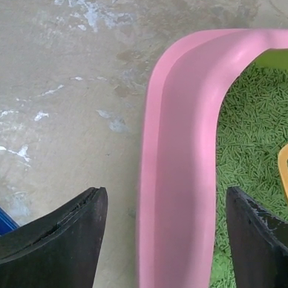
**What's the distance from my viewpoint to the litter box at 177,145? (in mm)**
220 mm.

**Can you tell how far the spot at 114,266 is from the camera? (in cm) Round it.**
32 cm.

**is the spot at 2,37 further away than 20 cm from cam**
Yes.

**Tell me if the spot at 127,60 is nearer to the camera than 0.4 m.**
Yes.

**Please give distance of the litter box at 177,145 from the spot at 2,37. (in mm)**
207 mm.

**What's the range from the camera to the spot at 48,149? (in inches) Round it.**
12 in.

